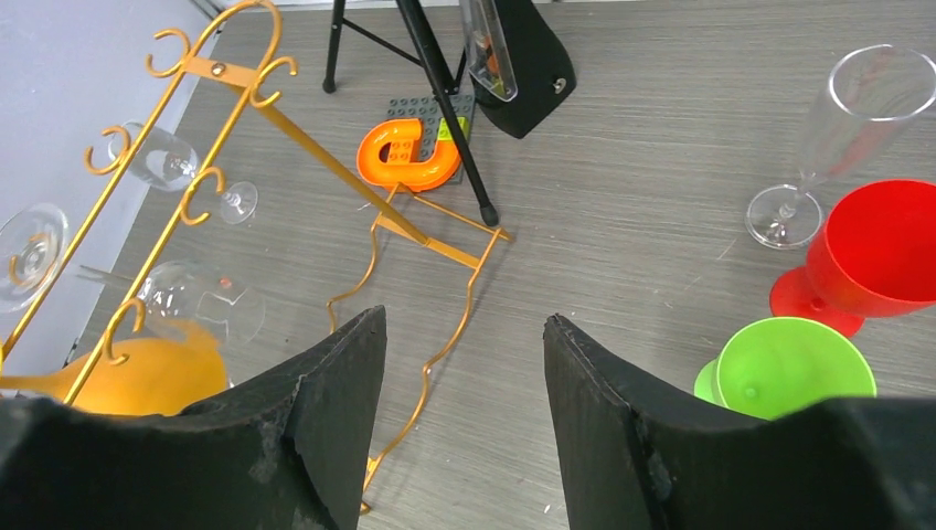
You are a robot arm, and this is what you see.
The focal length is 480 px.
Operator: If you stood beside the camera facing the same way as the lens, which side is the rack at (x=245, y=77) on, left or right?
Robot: left
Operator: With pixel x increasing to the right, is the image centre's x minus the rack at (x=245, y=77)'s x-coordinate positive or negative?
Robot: positive
